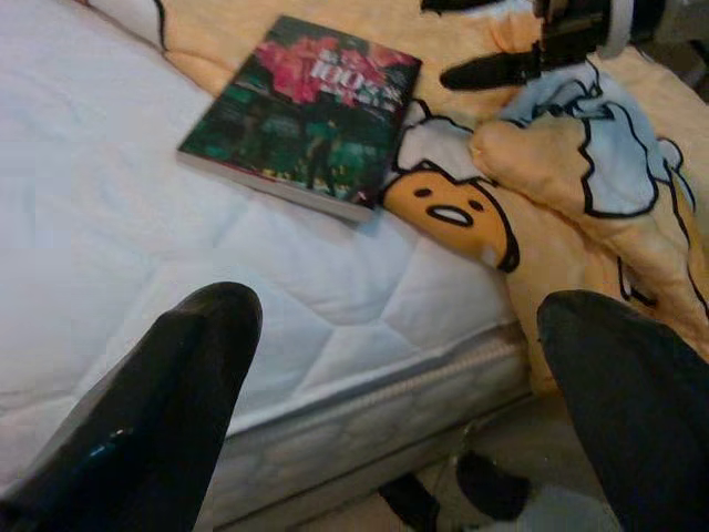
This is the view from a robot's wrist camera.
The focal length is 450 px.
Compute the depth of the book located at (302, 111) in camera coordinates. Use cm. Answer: 33.3 cm
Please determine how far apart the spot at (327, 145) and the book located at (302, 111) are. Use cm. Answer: 3.8 cm
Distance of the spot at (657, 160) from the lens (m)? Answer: 0.378 m
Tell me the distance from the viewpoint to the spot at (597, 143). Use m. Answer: 0.340 m
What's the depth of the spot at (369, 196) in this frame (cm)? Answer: 30.0 cm
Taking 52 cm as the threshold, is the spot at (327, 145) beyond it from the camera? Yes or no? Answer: no
